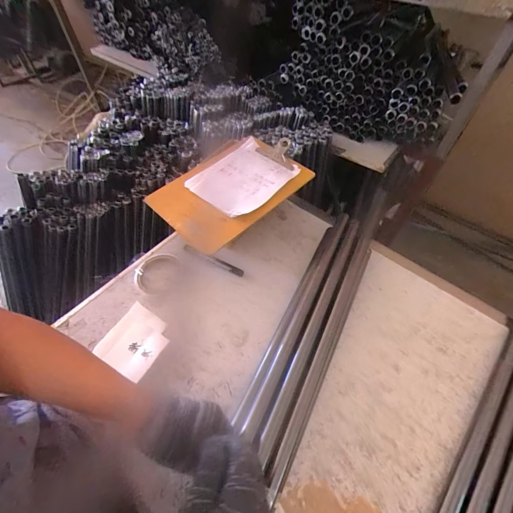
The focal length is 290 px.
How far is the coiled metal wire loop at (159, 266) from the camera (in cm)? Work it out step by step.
Endpoints: (134, 271), (179, 271)
Real size ≈ 8.9 cm
Apparent size = 179 - 134 = 45 px
Depth = focal length × real size / apparent size = 290 × 8.9 / 45 = 57.4 cm
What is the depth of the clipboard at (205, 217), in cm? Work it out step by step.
Endpoints: (183, 239), (295, 161)
Real size ≈ 27.1 cm
Apparent size = √((295 - 183)² + (239 - 161)²) = 136 px
Depth = focal length × real size / apparent size = 290 × 27.1 / 136 = 57.8 cm
